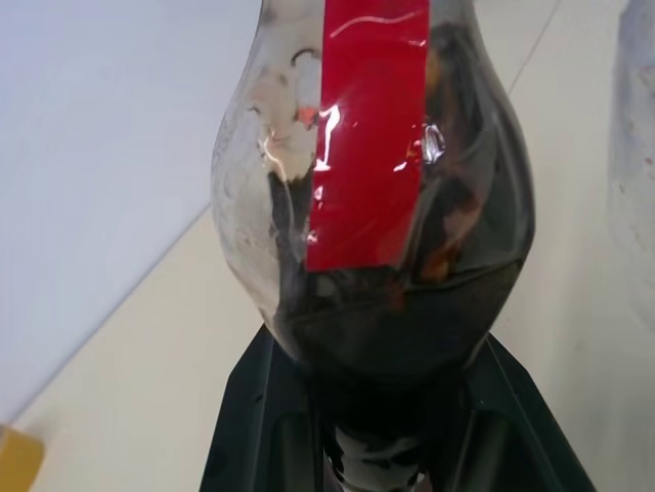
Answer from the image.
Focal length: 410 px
which one closer to camera, the point at (70, 334) or the point at (48, 478)?
point at (48, 478)
Is the separation between the point at (607, 412) and the camera under 37 centimetres?
Yes.
Verify: the point at (637, 299) has smaller depth from the camera than the point at (473, 419).
No.
what is distance of the point at (364, 439) to the camera
Report lengths in cm. Just the number.
6.6
Camera distance of the point at (112, 312), in cm? Just the number.
51.6
